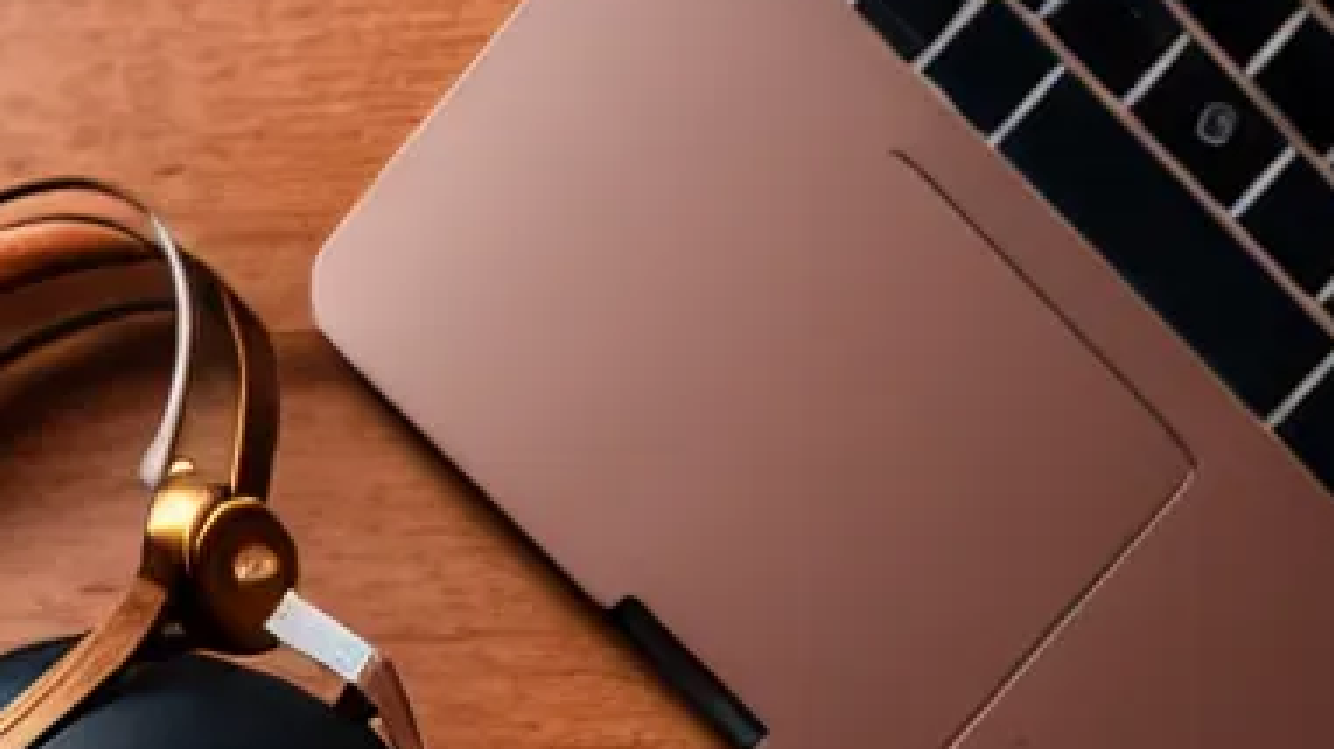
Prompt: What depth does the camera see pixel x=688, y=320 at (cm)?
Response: about 65.6 centimeters

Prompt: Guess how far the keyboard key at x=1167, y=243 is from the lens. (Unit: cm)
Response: about 64.7 centimeters

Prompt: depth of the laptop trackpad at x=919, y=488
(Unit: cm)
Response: about 66.0 centimeters

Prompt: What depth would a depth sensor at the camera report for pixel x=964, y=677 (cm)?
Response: about 66.4 centimeters

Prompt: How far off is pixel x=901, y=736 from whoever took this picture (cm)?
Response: about 66.5 centimeters

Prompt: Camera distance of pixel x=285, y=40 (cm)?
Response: about 67.5 centimeters

